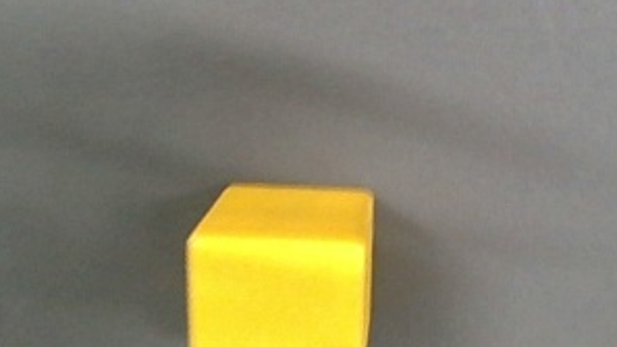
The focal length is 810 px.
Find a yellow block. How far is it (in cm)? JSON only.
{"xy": [279, 256], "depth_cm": 20.9}
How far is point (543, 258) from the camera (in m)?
0.271
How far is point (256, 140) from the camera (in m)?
0.267
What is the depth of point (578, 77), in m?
0.260
